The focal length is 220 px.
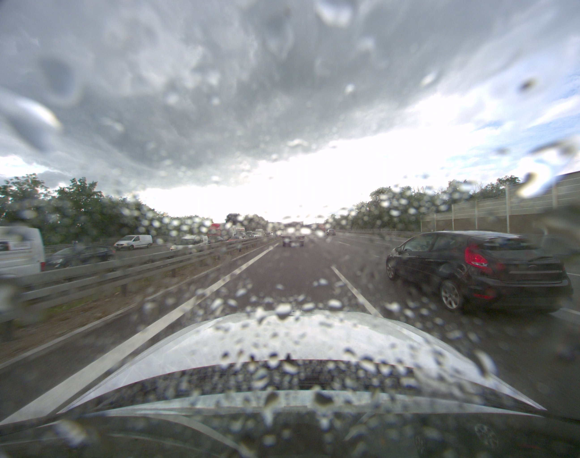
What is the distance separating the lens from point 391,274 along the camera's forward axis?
22.7 ft

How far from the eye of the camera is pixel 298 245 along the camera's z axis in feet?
66.3

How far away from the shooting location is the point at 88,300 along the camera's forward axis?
500cm

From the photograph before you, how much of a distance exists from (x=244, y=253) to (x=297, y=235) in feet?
16.7

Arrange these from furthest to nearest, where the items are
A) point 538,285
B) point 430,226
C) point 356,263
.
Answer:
point 430,226
point 356,263
point 538,285

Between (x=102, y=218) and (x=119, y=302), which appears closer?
(x=119, y=302)

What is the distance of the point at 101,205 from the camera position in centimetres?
3826

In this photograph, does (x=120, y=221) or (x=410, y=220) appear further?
(x=410, y=220)

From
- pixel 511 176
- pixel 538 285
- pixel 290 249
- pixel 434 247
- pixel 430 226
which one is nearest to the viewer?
pixel 538 285

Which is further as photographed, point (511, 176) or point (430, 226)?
point (511, 176)

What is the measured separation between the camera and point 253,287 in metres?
5.87

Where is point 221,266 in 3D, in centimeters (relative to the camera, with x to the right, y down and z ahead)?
(-299, 157, 890)

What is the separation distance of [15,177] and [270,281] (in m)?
54.6

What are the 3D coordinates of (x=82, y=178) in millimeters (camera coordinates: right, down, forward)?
(-36743, -8387, 37613)

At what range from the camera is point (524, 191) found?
2107 cm

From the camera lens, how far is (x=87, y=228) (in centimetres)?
3892

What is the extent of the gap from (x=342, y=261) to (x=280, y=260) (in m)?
2.92

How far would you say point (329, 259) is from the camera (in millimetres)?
10765

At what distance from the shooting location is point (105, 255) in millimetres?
15108

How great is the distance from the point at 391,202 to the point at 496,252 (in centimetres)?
7684

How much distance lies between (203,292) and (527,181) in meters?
29.5

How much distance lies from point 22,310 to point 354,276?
677 centimetres

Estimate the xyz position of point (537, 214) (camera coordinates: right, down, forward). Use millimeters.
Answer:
(22212, -1216, 19780)
